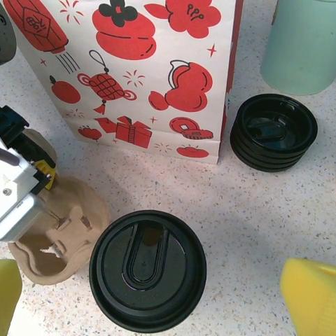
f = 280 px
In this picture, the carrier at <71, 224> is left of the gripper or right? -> Left.
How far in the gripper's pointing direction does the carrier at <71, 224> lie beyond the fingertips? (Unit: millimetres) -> 184 mm.
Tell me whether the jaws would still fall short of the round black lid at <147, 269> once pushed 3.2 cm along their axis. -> Yes.
